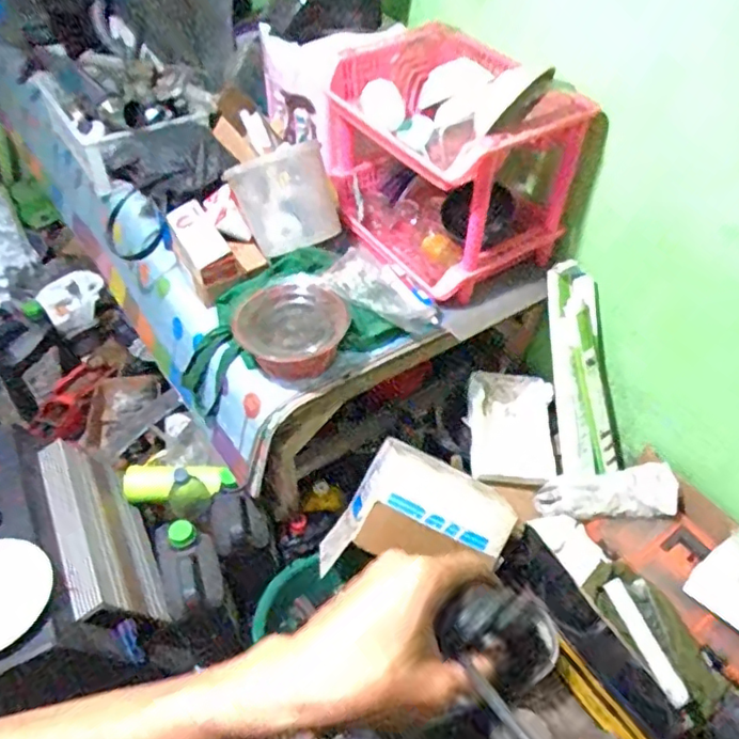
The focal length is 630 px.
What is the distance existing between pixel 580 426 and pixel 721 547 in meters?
0.351

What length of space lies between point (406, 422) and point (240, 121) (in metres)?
0.788

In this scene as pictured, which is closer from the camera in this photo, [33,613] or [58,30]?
[33,613]

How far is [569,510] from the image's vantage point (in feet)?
4.466

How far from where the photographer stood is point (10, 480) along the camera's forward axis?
1.244 m

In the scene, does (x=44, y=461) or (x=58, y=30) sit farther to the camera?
(x=58, y=30)

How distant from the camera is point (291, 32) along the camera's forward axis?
1.263m

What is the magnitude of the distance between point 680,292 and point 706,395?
0.215 meters

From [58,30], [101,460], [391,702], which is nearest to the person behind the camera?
[391,702]

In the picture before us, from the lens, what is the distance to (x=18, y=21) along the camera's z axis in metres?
1.653

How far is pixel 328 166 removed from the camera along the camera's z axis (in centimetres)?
143.5

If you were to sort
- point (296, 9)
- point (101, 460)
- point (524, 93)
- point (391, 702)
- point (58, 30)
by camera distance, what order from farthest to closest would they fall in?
1. point (58, 30)
2. point (101, 460)
3. point (296, 9)
4. point (524, 93)
5. point (391, 702)

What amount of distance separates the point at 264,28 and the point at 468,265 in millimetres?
656

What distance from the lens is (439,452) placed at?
146.6 centimetres

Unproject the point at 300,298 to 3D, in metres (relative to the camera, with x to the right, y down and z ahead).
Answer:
(-0.126, -0.130, 1.145)

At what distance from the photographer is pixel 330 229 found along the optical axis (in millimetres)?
1294

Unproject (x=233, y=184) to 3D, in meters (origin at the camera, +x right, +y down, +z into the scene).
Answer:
(-0.268, -0.364, 1.233)

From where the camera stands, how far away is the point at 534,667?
128.1cm

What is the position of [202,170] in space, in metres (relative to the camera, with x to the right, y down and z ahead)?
(-0.342, -0.408, 1.285)

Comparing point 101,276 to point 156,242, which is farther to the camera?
point 101,276

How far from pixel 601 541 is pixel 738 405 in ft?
1.283

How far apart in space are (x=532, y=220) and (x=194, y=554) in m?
0.959

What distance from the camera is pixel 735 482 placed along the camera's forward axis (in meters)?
1.241
